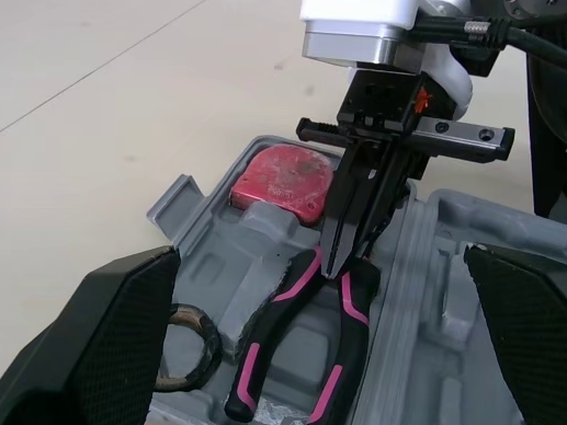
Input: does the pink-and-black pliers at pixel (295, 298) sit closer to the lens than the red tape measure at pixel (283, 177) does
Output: Yes
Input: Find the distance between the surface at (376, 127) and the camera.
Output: 20 centimetres
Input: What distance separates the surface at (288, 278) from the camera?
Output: 23 centimetres
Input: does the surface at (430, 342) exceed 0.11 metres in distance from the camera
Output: Yes
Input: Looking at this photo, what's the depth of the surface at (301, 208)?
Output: 27 centimetres
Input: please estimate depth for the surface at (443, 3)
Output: 22 centimetres
